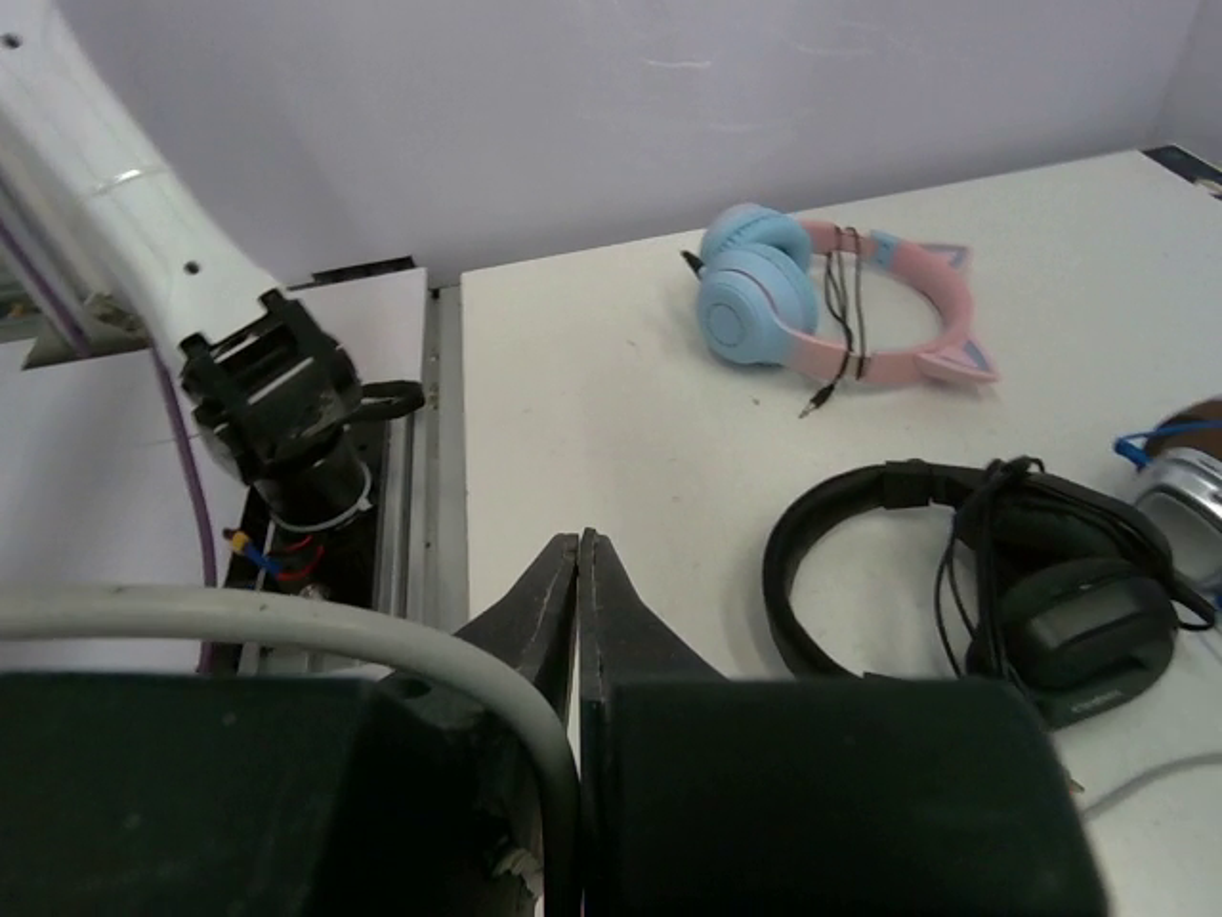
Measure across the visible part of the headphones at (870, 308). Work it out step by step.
Real size: about 19.2 cm
Edges: (697, 274), (971, 329)
Size in pixels = sqrt((971 - 697)^2 + (329 - 274)^2) = 279 px
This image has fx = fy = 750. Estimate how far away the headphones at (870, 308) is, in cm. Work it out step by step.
Depth = focal length * real size / size in pixels = 750 * 19.2 / 279 = 51.6 cm
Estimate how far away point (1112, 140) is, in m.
0.732
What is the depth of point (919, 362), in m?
0.494
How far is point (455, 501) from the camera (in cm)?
50.7
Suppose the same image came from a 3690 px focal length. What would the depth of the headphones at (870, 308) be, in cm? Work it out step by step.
Depth = focal length * real size / size in pixels = 3690 * 19.2 / 279 = 253.9 cm
